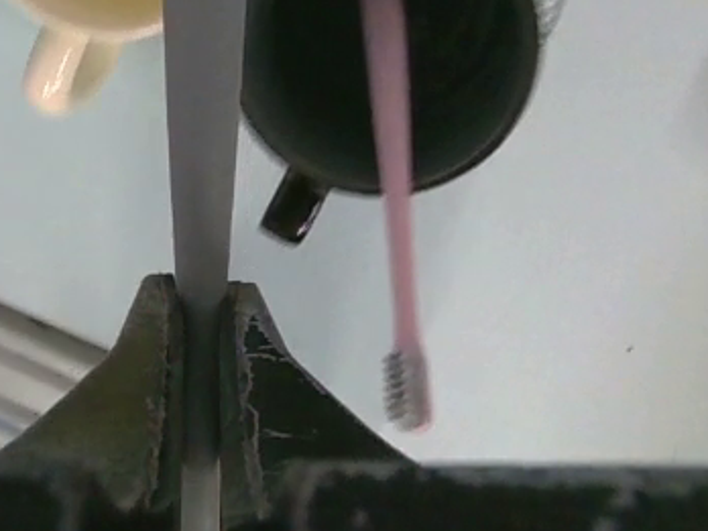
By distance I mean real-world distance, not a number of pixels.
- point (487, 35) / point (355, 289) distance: 155 mm
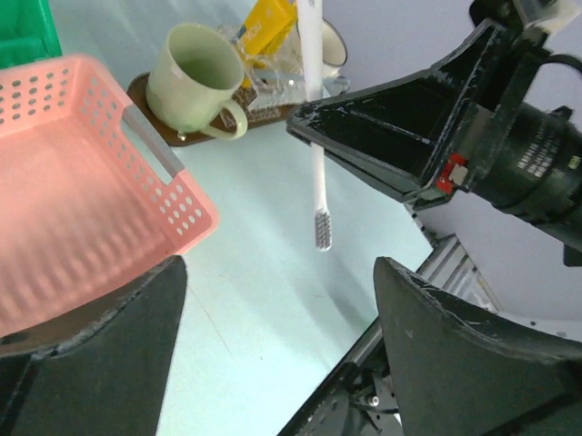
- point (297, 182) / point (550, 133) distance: 395 mm
